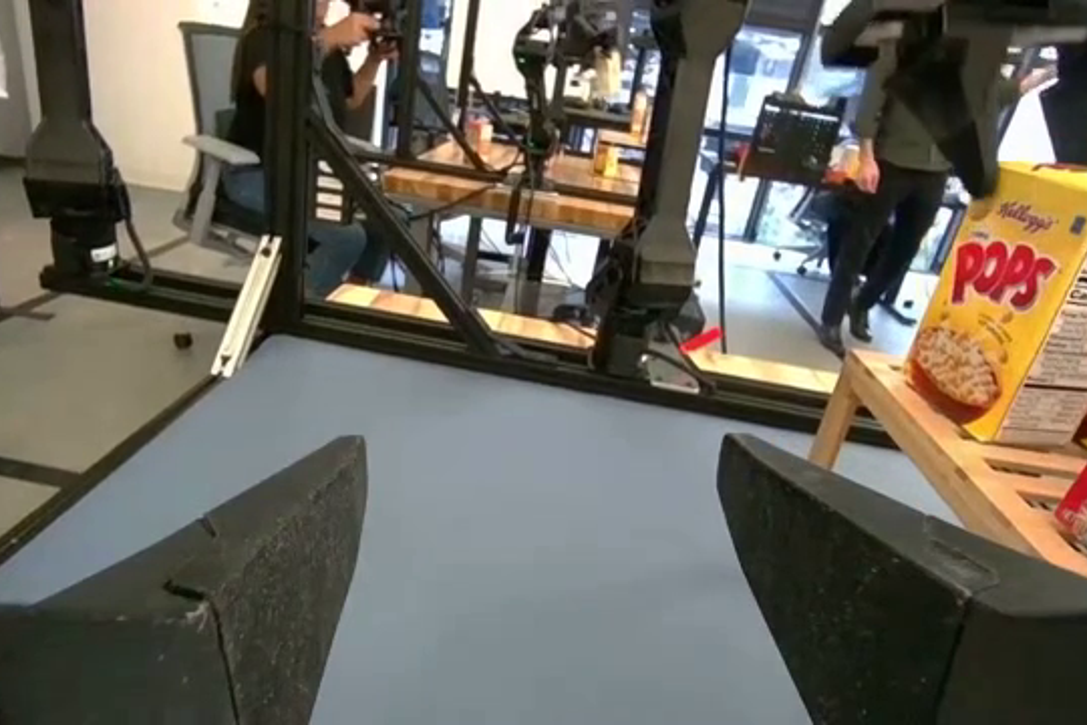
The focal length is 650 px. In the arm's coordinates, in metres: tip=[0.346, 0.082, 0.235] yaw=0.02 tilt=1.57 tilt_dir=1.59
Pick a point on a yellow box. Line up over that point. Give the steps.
Yellow box: pixel (1039, 293)
Going straight down, the gripper lands: below the image
Offset right in the image: about 0.230 m
Offset up in the image: about 0.178 m
Image right, in the arm's axes = (cos(yaw), sin(yaw)) = (cos(0.02), sin(0.02)) = (1.000, 0.020)
Image up, in the arm's axes = (-sin(yaw), cos(yaw)) = (-0.020, 1.000)
Move = offset right * image right + offset up * image up = 0.230 * (1.000, 0.020) + 0.178 * (-0.020, 1.000) = (0.226, 0.183) m
Target = tip + move = (0.346, 0.082) + (0.226, 0.183) = (0.572, 0.265) m
Distance to move = sqrt(0.226^2 + 0.183^2) = 0.291 m
Lined up before the move (within 0.02 m)? 0.291 >= 0.02, so no
